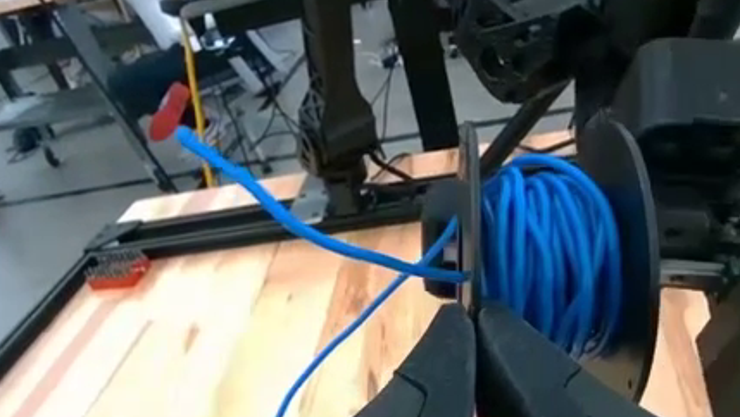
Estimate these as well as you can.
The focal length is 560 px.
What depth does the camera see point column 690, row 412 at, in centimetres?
37.4 cm

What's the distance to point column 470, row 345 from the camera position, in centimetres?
8.1 cm

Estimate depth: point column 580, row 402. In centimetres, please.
6.2 cm

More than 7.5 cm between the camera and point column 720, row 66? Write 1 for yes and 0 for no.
1

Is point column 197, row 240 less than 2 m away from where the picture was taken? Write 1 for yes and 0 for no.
1

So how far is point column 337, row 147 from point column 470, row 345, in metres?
0.564 m

